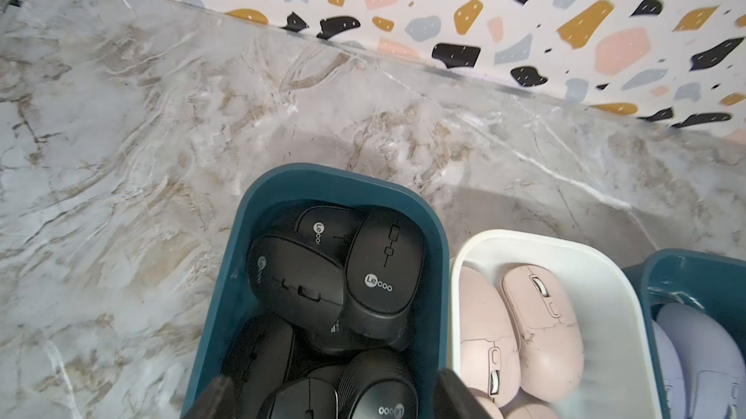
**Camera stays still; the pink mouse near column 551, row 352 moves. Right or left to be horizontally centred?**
Left.

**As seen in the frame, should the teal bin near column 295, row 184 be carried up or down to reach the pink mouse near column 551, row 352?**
Down.

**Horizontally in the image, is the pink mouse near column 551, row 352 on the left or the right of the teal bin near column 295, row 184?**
Right.

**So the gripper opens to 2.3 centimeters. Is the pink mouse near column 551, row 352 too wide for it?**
Yes.

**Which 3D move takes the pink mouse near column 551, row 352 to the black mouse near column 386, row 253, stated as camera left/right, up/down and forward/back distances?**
14.0 centimeters to the left, 7.9 centimeters up, 1.6 centimeters back.

